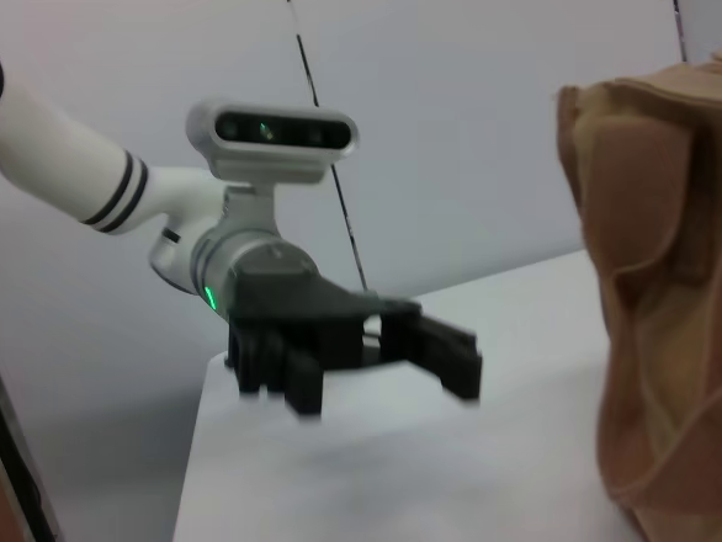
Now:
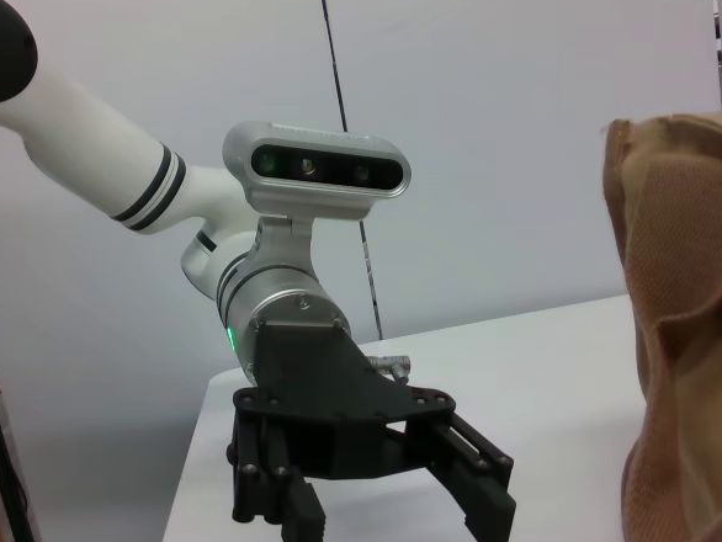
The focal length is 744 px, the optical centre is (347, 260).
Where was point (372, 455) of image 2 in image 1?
moved
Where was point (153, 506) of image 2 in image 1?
[164, 487]
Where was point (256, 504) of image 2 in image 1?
moved
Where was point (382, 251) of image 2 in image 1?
[365, 223]
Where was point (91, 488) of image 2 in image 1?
[103, 475]
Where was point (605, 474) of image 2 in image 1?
[588, 418]
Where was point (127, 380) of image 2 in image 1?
[128, 368]
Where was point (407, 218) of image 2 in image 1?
[386, 189]
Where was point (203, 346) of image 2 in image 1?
[199, 330]
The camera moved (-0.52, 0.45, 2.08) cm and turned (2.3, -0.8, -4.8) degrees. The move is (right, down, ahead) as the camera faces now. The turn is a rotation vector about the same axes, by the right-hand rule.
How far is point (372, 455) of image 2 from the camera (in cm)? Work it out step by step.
Match in image 1: it moved, so can't triangulate
Estimated depth ≈ 30.1 cm
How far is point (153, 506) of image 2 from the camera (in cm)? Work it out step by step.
Match in image 1: (164, 487)
Lens distortion: small
Without the rotation = (164, 487) rotated by (-2.3, 0.8, 4.8) degrees = (153, 503)
Shift in y = 503 - 506 = -3 px, too small to triangulate
Estimated depth ≈ 87.2 cm
